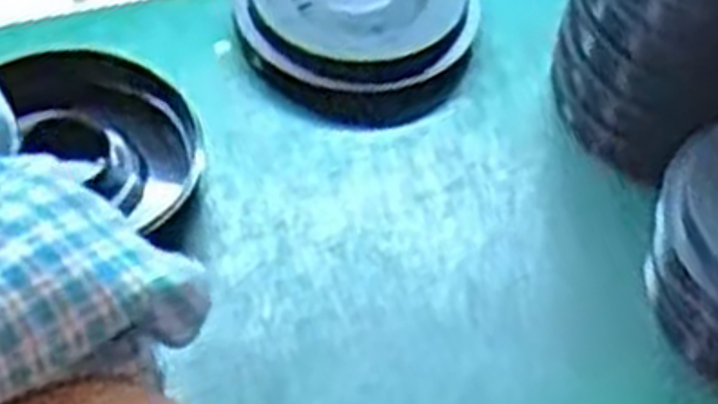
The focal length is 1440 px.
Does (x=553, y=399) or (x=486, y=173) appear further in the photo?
(x=486, y=173)

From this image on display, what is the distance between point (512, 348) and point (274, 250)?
11.5 cm

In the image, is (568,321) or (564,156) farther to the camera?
(564,156)

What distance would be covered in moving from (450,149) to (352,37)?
0.250 feet

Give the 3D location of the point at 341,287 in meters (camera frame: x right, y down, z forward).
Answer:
(-0.008, 0.038, 0.637)

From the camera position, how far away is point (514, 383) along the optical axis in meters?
0.606

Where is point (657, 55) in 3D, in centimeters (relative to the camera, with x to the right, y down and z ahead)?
(14.0, -6.9, 67.8)

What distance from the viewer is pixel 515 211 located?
67.2 cm

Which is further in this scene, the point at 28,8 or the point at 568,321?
the point at 28,8

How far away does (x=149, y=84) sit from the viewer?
2.208 ft

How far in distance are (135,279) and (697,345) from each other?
0.467m

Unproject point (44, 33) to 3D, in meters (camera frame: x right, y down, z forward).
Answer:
(-0.154, -0.082, 0.702)

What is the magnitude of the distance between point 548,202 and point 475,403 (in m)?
0.122

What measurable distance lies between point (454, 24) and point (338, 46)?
6.2 cm

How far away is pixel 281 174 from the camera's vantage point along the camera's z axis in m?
0.675

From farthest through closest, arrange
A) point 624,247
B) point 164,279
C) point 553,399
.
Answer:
point 624,247
point 553,399
point 164,279

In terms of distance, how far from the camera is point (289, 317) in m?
0.623

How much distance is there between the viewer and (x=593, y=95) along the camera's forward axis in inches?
28.47

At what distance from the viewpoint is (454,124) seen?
70.0 centimetres

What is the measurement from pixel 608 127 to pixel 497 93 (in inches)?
2.24

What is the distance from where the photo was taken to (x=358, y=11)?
71.9cm

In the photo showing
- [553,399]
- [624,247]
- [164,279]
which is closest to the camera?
[164,279]

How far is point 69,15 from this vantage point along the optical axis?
718mm
